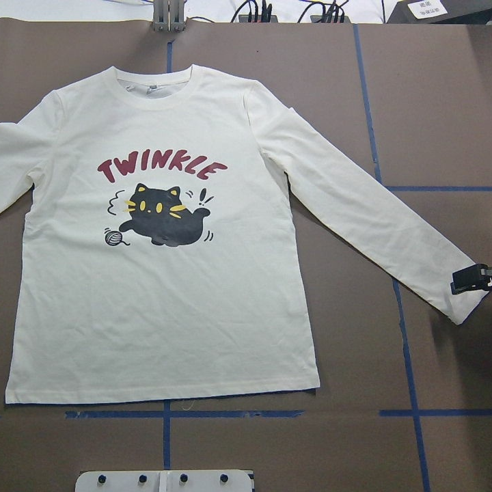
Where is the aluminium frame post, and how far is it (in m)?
(169, 16), 0.990 m
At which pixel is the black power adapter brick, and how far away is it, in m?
(474, 11), 1.133 m
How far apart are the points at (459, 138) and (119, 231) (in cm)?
69.1
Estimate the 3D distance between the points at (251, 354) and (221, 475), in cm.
18.9
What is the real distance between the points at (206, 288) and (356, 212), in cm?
31.9
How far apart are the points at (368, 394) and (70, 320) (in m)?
0.51
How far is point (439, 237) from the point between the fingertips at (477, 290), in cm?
11.1
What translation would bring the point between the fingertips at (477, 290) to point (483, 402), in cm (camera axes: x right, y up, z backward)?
-1.7, -17.8, 4.2
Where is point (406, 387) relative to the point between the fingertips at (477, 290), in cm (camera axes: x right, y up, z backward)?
-13.8, -15.5, 3.3
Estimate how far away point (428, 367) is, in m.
0.79
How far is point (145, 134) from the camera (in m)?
0.94
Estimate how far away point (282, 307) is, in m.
0.82
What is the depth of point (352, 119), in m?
0.96
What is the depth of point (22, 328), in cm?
80.1
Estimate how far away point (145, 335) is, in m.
0.80
